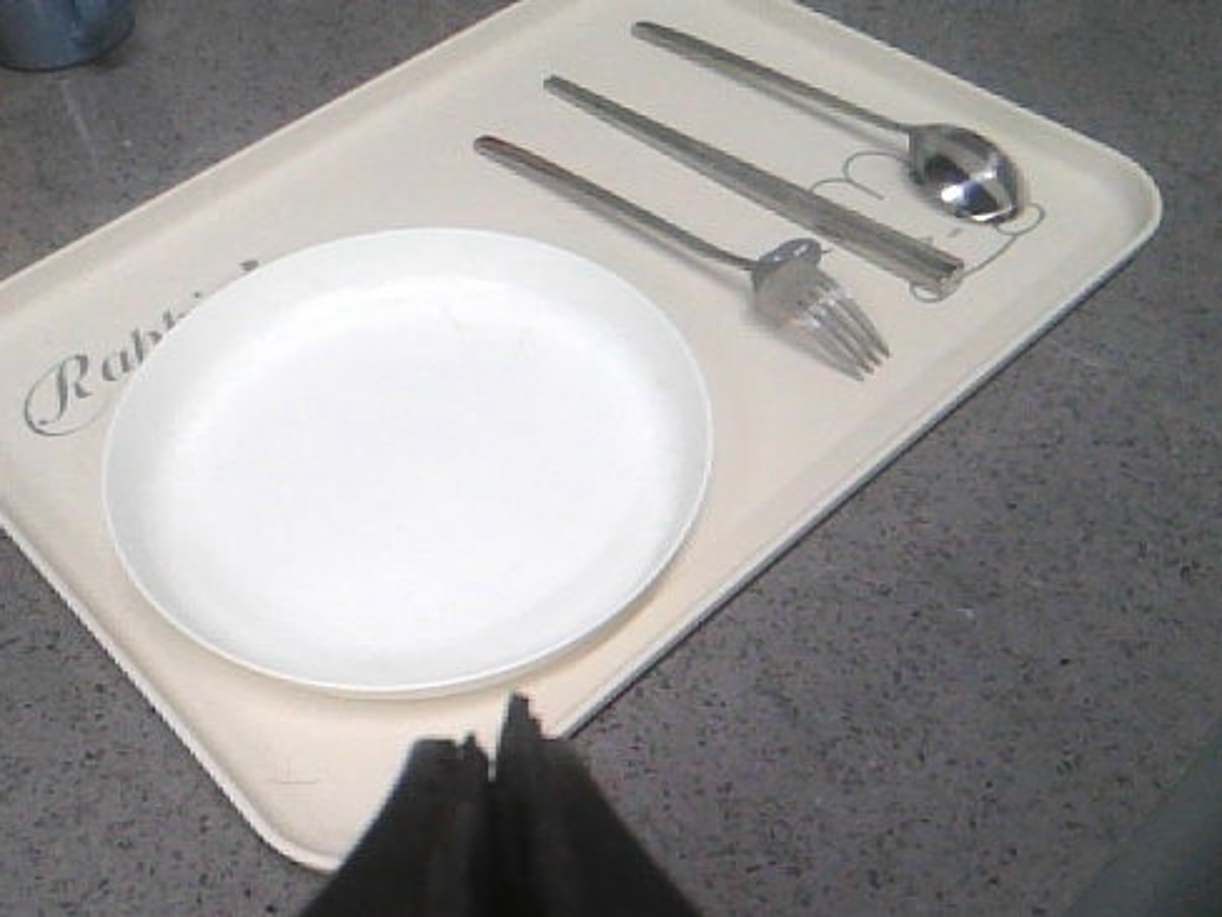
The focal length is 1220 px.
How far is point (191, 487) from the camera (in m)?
0.382
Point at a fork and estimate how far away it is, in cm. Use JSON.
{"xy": [800, 299], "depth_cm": 41.1}
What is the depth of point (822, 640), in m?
0.342
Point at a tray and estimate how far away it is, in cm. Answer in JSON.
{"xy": [13, 377], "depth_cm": 42.2}
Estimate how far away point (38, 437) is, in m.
0.405
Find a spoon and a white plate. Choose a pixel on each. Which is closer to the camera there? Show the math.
Spoon: at (960, 169), depth ≈ 44.5 cm
White plate: at (409, 457), depth ≈ 38.6 cm
Compare the depths: 38.6 < 44.5
Closer: white plate
